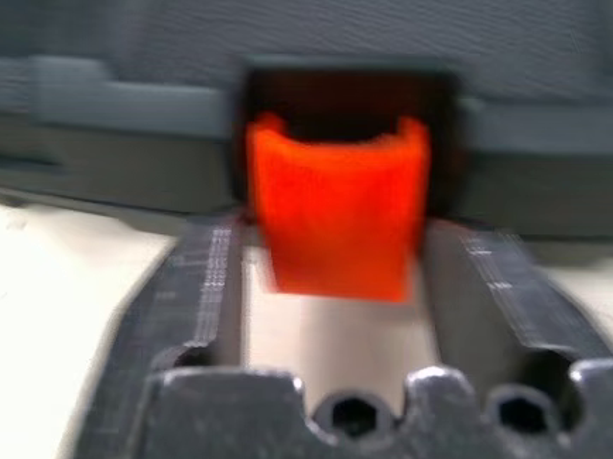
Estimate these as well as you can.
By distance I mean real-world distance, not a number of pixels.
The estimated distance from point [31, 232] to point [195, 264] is 3.5 inches.
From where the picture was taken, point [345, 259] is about 3.9 inches away.
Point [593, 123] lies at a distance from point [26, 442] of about 5.2 inches.
